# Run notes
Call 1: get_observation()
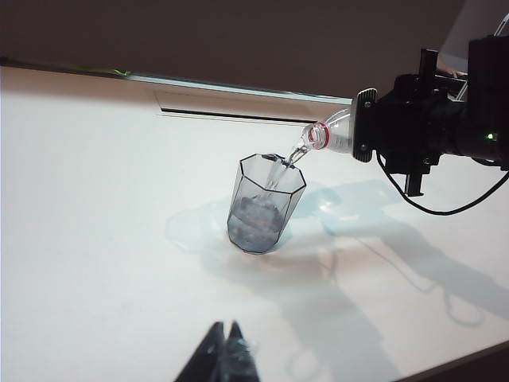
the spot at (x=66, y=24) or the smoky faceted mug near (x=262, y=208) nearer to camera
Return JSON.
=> {"estimate": "smoky faceted mug near (x=262, y=208)"}
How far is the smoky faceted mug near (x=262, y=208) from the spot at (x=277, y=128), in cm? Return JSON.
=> {"estimate_cm": 40.4}
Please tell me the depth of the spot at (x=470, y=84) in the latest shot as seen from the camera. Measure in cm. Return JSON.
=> {"estimate_cm": 31.3}
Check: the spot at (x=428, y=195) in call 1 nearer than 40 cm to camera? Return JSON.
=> {"estimate": false}
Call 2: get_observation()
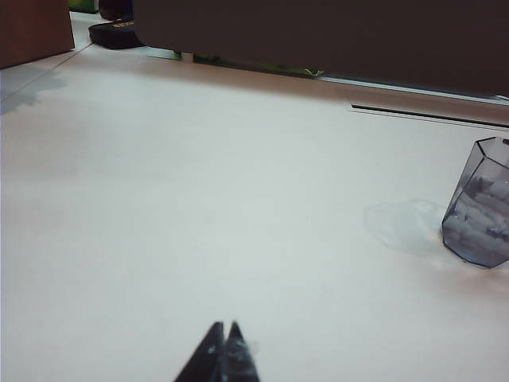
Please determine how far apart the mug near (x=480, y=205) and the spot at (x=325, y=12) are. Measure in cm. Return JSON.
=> {"estimate_cm": 51.4}
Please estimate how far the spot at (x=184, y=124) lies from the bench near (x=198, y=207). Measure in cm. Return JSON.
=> {"estimate_cm": 19.3}
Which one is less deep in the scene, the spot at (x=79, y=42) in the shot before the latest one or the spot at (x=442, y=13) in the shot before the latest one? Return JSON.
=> {"estimate": "spot at (x=79, y=42) in the shot before the latest one"}
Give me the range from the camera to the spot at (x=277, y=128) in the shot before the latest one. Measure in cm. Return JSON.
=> {"estimate_cm": 78.0}
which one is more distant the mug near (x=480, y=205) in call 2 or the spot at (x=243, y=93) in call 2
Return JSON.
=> {"estimate": "spot at (x=243, y=93) in call 2"}
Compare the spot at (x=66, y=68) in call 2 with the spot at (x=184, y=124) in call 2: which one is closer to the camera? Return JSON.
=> {"estimate": "spot at (x=184, y=124) in call 2"}
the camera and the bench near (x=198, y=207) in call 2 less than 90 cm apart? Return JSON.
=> {"estimate": true}
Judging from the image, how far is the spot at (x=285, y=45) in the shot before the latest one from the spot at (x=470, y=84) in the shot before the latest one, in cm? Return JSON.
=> {"estimate_cm": 60.8}
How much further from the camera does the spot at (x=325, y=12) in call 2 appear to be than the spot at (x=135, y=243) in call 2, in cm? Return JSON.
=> {"estimate_cm": 37.3}
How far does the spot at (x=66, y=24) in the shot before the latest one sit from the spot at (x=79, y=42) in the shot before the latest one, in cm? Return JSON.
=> {"estimate_cm": 3.7}
